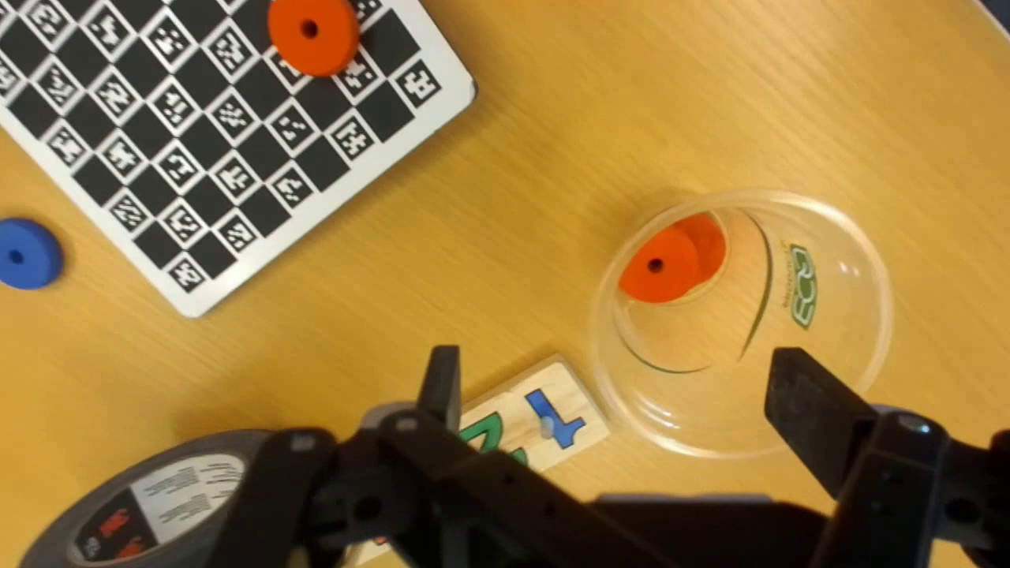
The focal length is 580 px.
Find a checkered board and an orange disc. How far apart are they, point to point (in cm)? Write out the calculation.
Checkered board: pixel (208, 148), depth ≈ 27.5 cm
Orange disc: pixel (313, 24), depth ≈ 24.3 cm
Offset across the image ≈ 7.5 cm
Depth offset = 27.5 - 24.3 = 3.2 cm
Straight-line distance = √(offset across the image² + depth offset²) = √(7.5² + 3.2²) = 8.2 cm
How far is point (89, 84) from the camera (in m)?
0.270
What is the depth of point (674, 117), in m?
0.270
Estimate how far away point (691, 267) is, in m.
0.262
